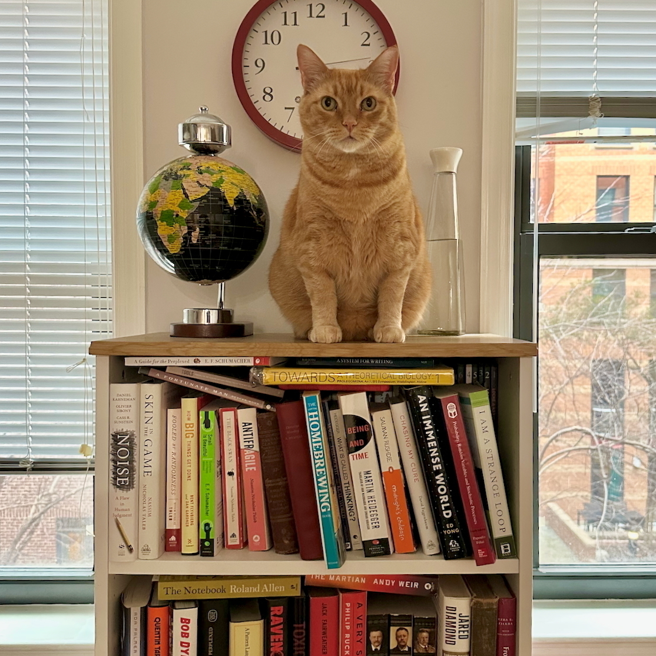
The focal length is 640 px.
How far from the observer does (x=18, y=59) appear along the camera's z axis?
137 centimetres

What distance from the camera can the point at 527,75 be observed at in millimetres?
1339

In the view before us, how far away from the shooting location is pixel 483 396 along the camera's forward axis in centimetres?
101

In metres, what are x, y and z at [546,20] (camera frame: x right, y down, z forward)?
(0.46, -0.65, 1.35)

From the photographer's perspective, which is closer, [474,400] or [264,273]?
[474,400]

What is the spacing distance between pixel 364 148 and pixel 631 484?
3.39ft

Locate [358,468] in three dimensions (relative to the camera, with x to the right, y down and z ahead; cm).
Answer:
(5, 22, 100)

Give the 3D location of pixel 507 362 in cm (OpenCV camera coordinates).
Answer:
(31, 6, 109)

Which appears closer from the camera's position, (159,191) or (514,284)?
(159,191)

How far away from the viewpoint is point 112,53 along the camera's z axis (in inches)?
52.3

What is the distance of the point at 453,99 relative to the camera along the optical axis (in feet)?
4.38

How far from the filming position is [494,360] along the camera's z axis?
1.17 metres

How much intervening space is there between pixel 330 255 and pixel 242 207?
0.18 m

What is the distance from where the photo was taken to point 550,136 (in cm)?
135

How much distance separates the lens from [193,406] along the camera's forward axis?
1023 mm

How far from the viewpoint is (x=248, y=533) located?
103cm

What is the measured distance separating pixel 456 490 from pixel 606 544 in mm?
709

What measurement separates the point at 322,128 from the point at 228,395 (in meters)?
0.46

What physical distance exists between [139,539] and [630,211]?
1.26 metres

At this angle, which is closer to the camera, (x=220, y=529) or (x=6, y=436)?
(x=220, y=529)

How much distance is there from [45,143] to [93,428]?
24.4 inches
